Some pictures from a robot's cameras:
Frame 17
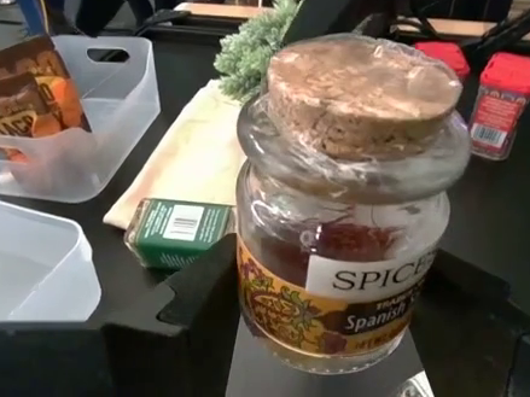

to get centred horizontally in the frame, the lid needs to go left.
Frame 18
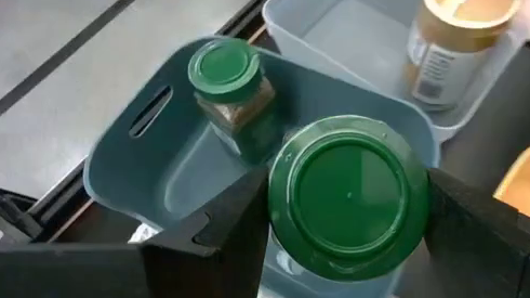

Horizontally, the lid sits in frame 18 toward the right.
